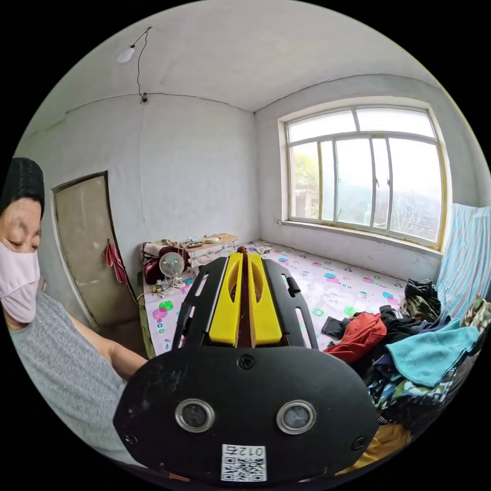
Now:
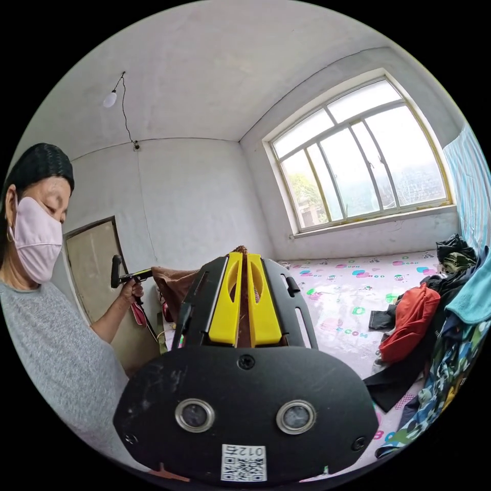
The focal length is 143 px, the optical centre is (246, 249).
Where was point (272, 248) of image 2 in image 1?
[258, 227]
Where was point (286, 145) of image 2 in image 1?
[301, 132]
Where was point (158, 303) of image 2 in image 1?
[140, 263]
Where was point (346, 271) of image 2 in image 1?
[319, 271]
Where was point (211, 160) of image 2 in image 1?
[220, 126]
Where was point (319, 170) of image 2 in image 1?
[325, 168]
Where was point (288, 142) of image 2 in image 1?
[304, 130]
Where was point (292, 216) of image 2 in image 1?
[286, 202]
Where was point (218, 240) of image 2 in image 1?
[208, 209]
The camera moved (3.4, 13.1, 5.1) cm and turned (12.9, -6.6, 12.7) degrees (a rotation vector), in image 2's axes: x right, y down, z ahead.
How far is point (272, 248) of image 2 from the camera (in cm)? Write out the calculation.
In image 1: (258, 227)
Lens distortion: small
Without the rotation = (258, 227) rotated by (-12.9, 6.6, -12.7) degrees = (273, 255)
Parallax in y = 255 - 248 = 7 px, too small to triangulate
Depth ≈ 280.4 cm
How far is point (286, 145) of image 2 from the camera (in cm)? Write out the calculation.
In image 1: (301, 132)
Lens distortion: too large to triangulate
Depth ≈ 204.7 cm
